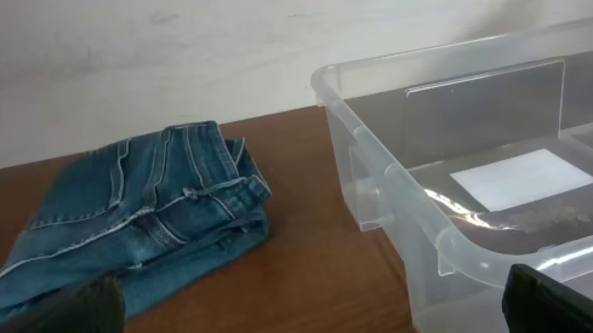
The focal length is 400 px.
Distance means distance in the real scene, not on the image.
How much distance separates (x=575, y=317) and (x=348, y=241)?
296 millimetres

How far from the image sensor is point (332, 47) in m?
0.60

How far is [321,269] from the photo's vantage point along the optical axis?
1.107ft

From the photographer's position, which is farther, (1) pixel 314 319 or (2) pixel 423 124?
(2) pixel 423 124

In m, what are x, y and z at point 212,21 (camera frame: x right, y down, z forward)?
(-0.116, -0.203, 0.545)

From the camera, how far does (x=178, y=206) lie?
1.068 ft

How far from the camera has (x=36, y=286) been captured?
0.29 meters

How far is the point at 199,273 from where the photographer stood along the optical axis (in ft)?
1.11

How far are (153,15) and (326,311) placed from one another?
44.2 centimetres

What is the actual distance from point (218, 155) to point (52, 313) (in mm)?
341

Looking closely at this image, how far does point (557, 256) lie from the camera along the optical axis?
14.8 cm

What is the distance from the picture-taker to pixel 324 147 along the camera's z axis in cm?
52.2

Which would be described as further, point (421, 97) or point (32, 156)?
point (32, 156)

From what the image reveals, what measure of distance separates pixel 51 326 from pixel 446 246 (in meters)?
0.14

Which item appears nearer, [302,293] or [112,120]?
[302,293]

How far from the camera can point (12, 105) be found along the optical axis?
0.55 metres

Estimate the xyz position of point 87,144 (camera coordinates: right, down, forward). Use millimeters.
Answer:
(-309, -33, 598)

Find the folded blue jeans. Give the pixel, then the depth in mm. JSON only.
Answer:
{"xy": [135, 227], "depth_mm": 317}
